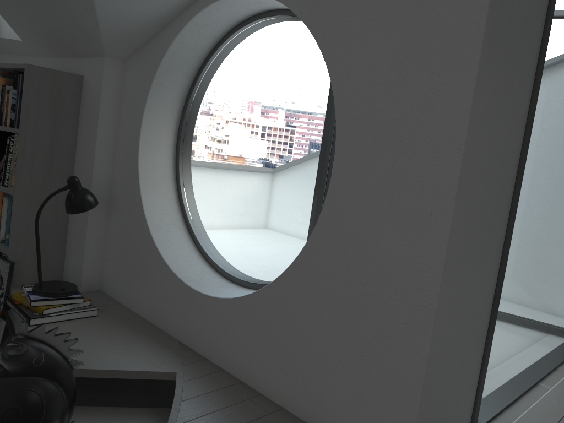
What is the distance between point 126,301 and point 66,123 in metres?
1.20

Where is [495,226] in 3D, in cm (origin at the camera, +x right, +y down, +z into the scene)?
(82, 11, 186)

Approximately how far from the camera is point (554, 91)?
22800 millimetres

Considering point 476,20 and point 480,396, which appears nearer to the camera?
point 476,20

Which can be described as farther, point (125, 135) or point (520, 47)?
point (125, 135)

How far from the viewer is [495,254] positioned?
1908 millimetres

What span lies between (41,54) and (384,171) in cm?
279

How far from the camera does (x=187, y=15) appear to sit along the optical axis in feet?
8.54

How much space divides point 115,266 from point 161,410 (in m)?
1.12

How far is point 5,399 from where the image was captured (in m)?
1.51

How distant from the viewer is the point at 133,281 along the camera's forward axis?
2906 mm

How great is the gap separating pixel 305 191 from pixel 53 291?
65.0 ft

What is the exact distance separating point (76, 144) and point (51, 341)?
1.85m

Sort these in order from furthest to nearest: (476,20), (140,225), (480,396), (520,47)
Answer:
1. (140,225)
2. (480,396)
3. (520,47)
4. (476,20)

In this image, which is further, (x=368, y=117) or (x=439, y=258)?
(x=368, y=117)

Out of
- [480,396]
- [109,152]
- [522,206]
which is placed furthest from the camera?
[522,206]

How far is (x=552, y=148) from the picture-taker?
23037mm

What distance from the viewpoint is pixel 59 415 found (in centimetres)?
159

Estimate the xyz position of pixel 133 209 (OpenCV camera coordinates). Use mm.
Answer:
(-890, 76, 2928)

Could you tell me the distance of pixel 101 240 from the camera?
313cm

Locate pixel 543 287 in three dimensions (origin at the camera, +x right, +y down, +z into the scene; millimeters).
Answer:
(12256, 4238, 22895)

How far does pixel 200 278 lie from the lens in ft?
8.68

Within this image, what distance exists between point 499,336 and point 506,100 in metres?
2.25
